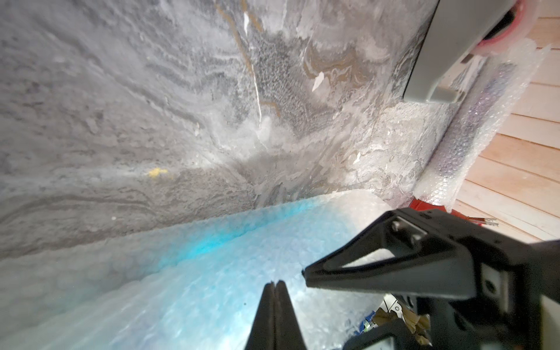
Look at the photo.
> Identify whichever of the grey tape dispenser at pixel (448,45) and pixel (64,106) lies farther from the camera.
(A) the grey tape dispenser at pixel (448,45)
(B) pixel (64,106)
A
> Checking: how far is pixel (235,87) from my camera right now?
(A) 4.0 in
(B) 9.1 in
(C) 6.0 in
A
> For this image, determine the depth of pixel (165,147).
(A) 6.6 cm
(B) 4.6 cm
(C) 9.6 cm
C
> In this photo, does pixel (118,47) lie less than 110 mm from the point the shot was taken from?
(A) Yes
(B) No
A
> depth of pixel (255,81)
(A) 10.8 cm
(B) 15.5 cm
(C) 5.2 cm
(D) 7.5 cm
A
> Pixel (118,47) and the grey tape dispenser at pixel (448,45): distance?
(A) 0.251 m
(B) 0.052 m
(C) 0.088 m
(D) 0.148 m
A
